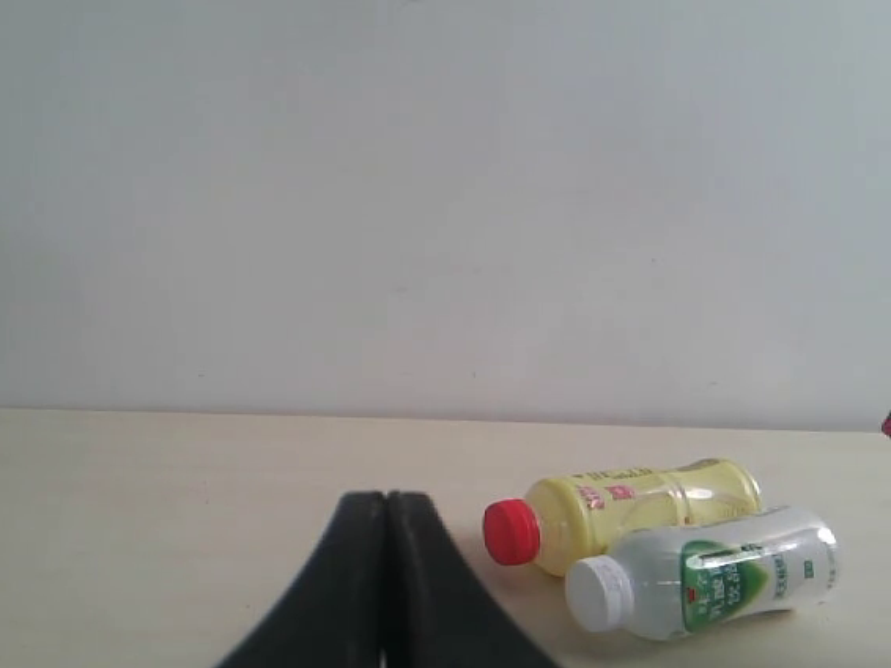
Q1. After a quarter turn counterclockwise, is the white bottle near (665, 583) below or above the red cap near (510, 531)?
A1. above

Q2. To get the white bottle near (665, 583) centred in the shot as soon as possible, should the camera turn left or right?
A2. right

